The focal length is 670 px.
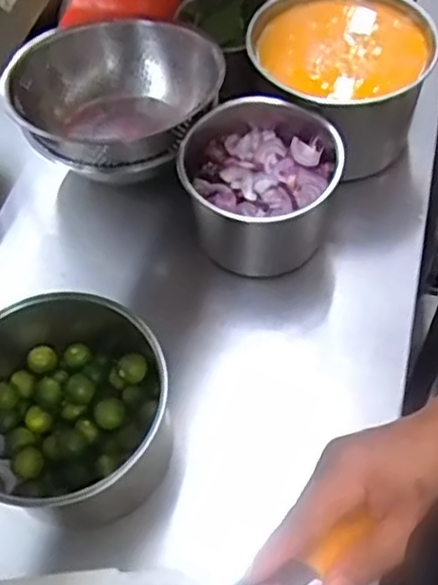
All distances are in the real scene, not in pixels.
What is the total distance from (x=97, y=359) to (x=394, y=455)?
34.2 centimetres

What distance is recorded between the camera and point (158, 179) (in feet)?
2.506

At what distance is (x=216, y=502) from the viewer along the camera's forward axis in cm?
60.3

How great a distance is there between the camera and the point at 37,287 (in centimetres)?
71.1

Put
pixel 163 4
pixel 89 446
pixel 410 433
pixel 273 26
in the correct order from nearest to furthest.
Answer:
pixel 410 433 < pixel 89 446 < pixel 273 26 < pixel 163 4

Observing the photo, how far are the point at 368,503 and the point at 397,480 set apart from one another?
20mm

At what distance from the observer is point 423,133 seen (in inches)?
31.81

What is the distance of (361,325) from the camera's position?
0.684 meters

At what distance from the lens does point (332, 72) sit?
0.711 m

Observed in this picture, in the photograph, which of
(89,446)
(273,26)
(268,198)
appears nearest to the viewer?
(89,446)

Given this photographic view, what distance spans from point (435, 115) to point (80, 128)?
425 millimetres

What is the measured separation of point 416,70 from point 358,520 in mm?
500

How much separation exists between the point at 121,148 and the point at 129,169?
3.4 cm

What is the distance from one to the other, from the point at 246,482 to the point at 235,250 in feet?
0.762

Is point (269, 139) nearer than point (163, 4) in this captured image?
Yes

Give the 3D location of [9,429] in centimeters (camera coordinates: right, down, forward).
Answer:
(-18.4, 12.1, 59.0)

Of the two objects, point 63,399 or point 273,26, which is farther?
point 273,26

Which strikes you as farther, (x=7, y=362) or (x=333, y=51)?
(x=333, y=51)

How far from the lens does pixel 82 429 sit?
571 millimetres

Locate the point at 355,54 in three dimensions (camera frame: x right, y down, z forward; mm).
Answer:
(143, -249, 714)

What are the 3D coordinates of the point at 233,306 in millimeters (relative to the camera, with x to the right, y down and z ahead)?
(15, 14, 672)

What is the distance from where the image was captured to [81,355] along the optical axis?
0.613 metres

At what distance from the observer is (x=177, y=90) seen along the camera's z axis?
0.793 metres
